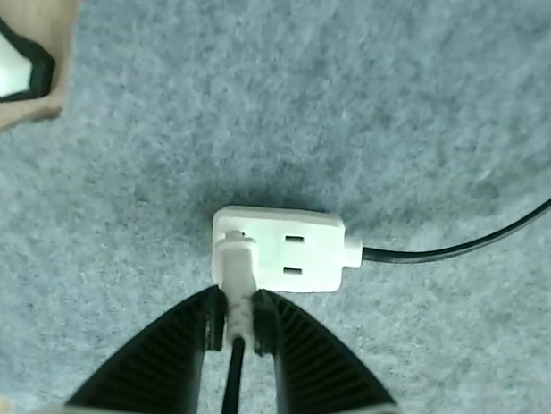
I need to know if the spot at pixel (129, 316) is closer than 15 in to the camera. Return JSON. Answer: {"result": true}
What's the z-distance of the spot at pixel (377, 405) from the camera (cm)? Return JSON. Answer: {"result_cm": 7.7}
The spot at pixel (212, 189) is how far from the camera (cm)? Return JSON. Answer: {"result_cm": 15.1}
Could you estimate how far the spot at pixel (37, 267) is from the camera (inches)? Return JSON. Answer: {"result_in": 7.0}
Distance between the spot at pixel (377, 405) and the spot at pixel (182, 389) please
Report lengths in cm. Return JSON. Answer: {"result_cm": 3.9}
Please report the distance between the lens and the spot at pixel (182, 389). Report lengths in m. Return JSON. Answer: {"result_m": 0.083}
